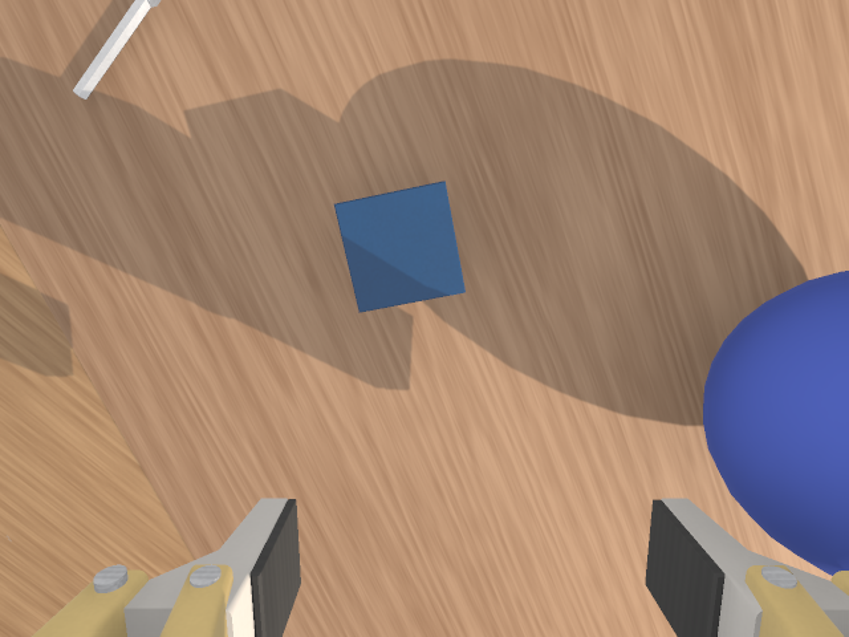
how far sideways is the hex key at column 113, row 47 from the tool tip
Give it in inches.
left 3.5

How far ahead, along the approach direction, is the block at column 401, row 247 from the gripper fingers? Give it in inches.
0.5

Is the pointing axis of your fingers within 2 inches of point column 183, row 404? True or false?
false

